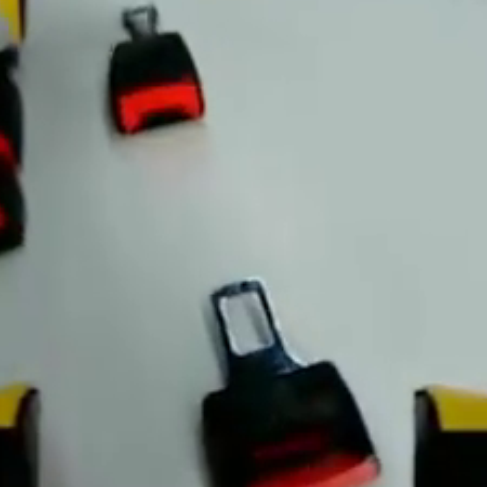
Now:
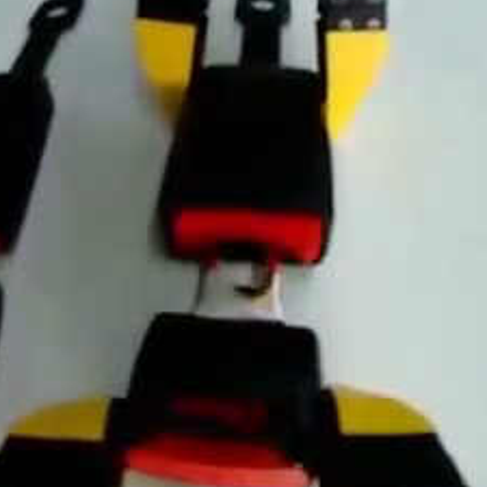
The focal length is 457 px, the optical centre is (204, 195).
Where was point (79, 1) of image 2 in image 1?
[11, 52]
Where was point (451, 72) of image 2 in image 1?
[260, 15]
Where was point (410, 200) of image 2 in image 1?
[247, 76]
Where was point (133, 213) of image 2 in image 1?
[89, 128]
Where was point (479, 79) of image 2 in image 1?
[280, 13]
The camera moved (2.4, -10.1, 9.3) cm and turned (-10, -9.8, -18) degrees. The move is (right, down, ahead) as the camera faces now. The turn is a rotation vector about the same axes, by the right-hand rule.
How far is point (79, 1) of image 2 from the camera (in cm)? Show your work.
In image 1: (11, 52)
Lens distortion: too large to triangulate
Depth ≈ 22.9 cm
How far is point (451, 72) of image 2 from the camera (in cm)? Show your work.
In image 1: (260, 15)
Lens distortion: too large to triangulate
Depth ≈ 19.1 cm
